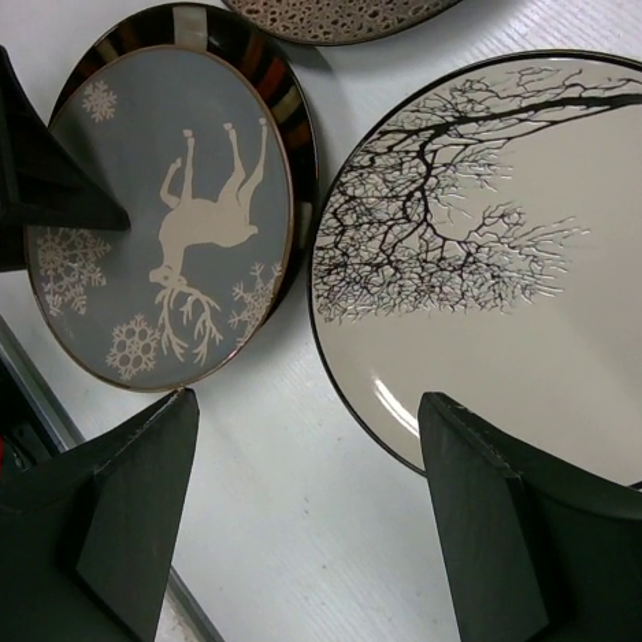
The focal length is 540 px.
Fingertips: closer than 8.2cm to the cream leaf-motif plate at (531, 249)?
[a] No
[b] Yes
a
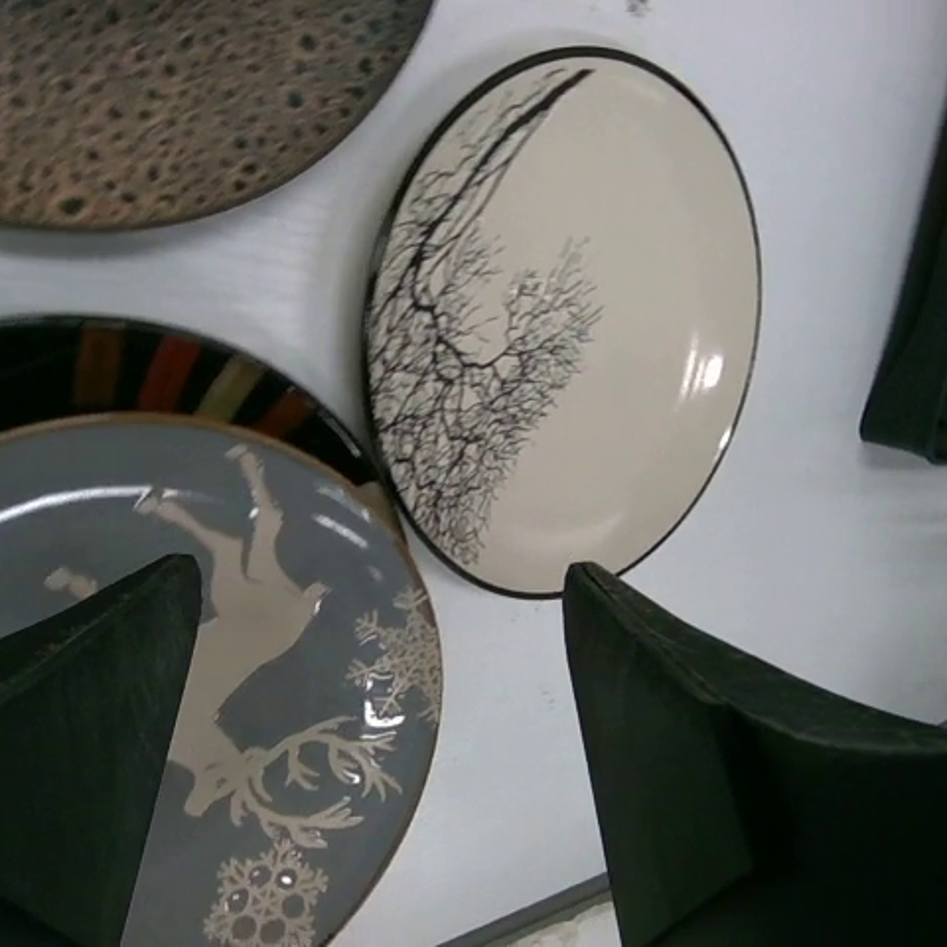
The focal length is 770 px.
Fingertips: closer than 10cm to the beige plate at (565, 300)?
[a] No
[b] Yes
a
